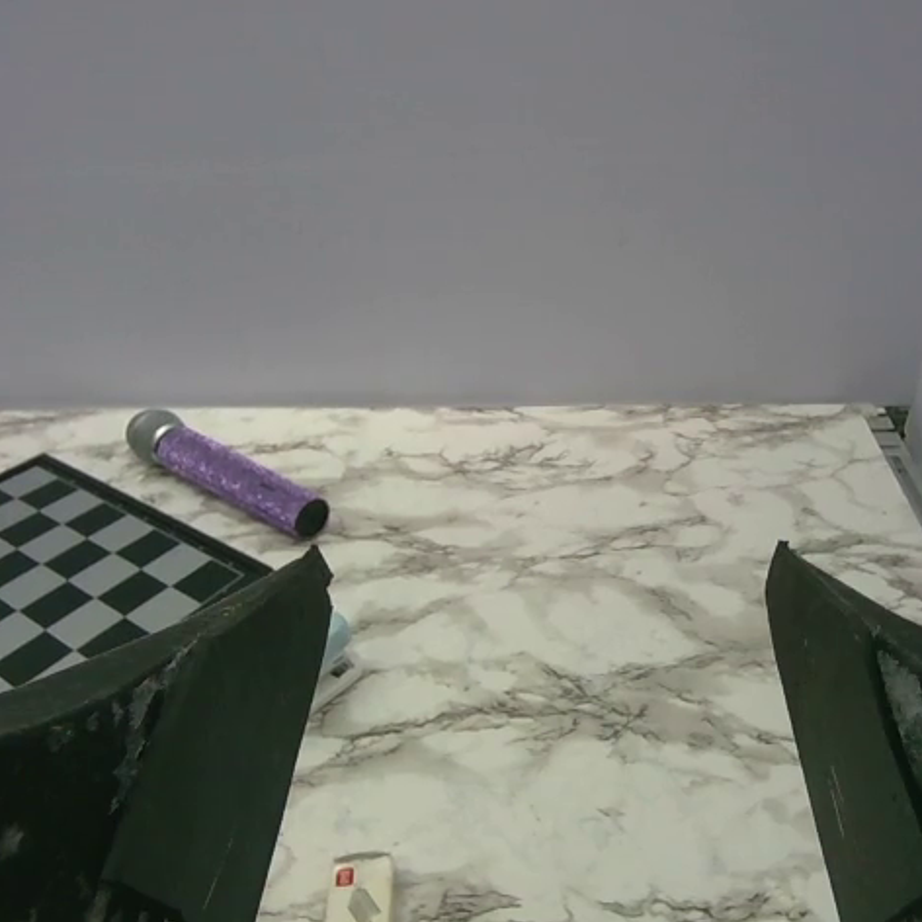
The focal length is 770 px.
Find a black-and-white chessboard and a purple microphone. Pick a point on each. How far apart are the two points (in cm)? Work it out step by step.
Black-and-white chessboard: at (67, 571), depth ≈ 56.3 cm
Purple microphone: at (163, 440), depth ≈ 67.9 cm
Offset across the image ≈ 10.2 cm
Depth offset = 67.9 - 56.3 = 11.6 cm
Total distance = √(offset across the image² + depth offset²) = √(10.2² + 11.6²) = 15.4 cm
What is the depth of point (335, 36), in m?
0.61
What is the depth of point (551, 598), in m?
0.56
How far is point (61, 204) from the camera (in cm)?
69.2
